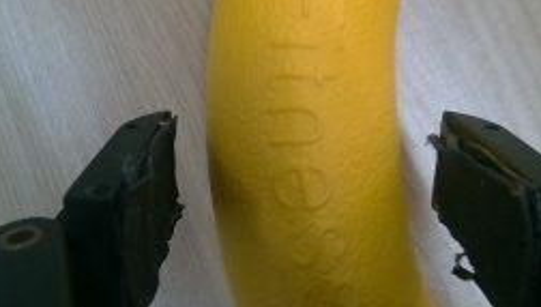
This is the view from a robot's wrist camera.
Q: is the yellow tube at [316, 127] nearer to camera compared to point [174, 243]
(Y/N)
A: Y
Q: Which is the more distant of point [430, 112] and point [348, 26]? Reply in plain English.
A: Seen from the camera, of point [430, 112] and point [348, 26] the further one is point [430, 112].
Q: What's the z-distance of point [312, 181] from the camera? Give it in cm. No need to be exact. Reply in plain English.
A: Point [312, 181] lies at roughly 9 centimeters from the camera.
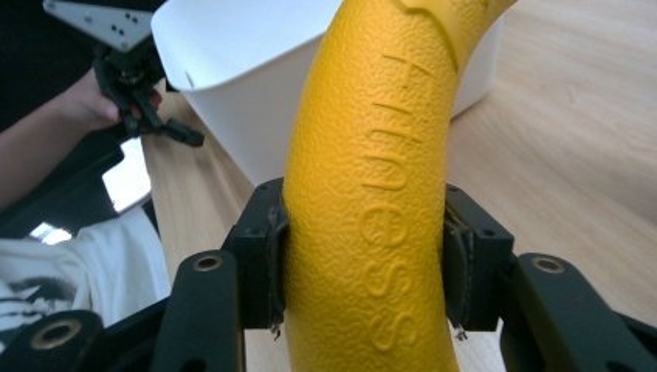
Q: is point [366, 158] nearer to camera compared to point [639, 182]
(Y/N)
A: Y
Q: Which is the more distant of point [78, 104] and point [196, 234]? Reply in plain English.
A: Seen from the camera, of point [78, 104] and point [196, 234] the further one is point [78, 104].
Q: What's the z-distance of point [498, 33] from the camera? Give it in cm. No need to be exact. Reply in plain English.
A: Point [498, 33] lies at roughly 26 centimeters from the camera.
